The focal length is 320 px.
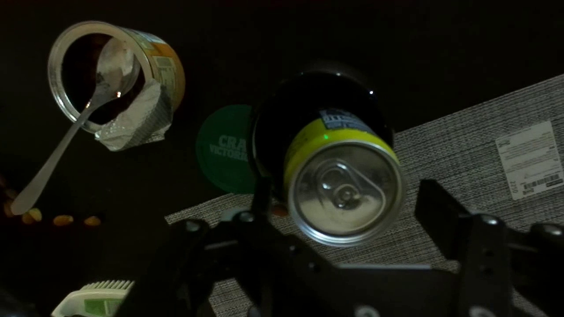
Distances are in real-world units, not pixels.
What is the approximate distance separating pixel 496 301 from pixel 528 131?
0.275 meters

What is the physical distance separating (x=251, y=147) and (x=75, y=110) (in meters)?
0.163

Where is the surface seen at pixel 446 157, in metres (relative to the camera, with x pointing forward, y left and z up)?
(0.297, -0.149, 0.002)

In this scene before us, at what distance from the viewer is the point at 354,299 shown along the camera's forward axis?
0.238ft

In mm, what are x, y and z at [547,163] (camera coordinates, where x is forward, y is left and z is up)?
(288, -235, -3)

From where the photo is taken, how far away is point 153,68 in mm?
251

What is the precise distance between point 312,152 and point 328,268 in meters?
0.068

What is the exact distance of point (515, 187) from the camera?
296 millimetres

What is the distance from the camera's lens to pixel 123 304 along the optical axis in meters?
0.080

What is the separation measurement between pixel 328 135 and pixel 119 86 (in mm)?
191

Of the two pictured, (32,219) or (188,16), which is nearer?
(188,16)

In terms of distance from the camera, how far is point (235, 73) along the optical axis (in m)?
0.301

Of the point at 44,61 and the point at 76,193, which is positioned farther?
the point at 76,193

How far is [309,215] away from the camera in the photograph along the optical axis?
156 millimetres

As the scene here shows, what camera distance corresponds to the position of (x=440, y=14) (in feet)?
0.883

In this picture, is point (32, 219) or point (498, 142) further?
point (32, 219)

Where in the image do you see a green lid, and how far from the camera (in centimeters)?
(224, 150), 31.9 centimeters

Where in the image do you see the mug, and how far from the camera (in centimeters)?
(282, 110), 19.8 centimeters

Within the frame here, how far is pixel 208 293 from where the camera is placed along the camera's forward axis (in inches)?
4.53
